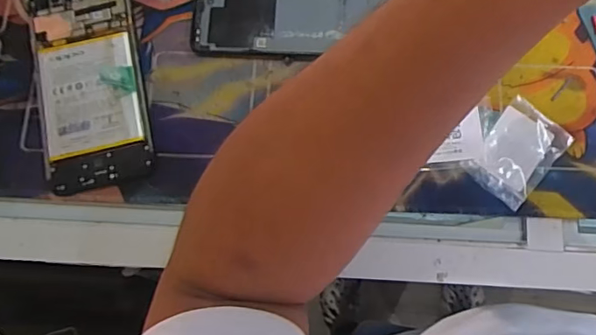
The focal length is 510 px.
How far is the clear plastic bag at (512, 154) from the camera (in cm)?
35.4
